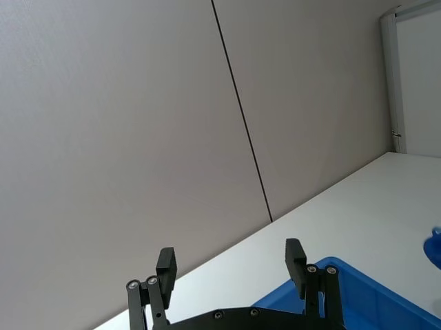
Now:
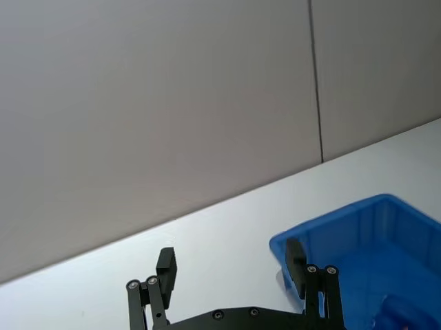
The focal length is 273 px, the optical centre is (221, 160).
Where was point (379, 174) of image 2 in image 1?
[324, 228]
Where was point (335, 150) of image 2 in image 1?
[281, 208]
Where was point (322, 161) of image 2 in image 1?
[271, 220]
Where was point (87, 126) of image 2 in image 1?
[7, 228]
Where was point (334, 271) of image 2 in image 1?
on the gripper
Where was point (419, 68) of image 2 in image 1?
[339, 123]
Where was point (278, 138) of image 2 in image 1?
[224, 206]
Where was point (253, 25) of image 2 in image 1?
[183, 105]
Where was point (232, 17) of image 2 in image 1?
[161, 100]
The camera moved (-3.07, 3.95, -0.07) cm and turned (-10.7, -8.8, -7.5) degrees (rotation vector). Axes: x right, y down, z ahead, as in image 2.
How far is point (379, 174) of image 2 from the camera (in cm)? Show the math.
In image 1: (324, 228)
Lens distortion: small
Without the rotation = (324, 228) rotated by (10.7, 8.8, 7.5) degrees = (364, 195)
Shift in y = 195 - 174 = 21 px
Pixels from centre = 195 - 160 = 35 px
Depth = (focal length * move down - pixels from centre * move ahead) / shift = (273 * 3.95 - 35 * (-0.07)) / 21 = (1078.35 - (-2.45)) / 21 = 1080.8 / 21 = 51.5 cm
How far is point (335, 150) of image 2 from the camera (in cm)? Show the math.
In image 1: (281, 208)
Lens distortion: small
Without the rotation = (281, 208) rotated by (10.7, 8.8, 7.5) degrees = (322, 168)
Shift in y = 168 - 150 = 18 px
Pixels from centre = 168 - 160 = 8 px
Depth = (focal length * move down - pixels from centre * move ahead) / shift = (273 * 3.95 - 8 * (-0.07)) / 18 = (1078.35 - (-0.56)) / 18 = 1078.91 / 18 = 59.9 cm
